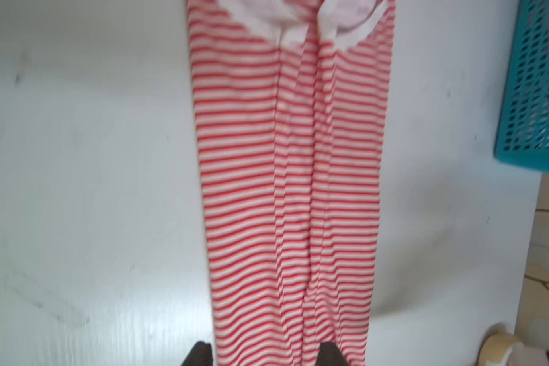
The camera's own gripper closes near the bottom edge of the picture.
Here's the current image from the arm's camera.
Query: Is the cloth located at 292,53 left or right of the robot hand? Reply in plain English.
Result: Should be right.
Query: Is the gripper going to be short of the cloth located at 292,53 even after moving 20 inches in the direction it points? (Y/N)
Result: N.
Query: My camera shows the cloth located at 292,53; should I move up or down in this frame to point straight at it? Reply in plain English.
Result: Go up to aim at the cloth located at 292,53.
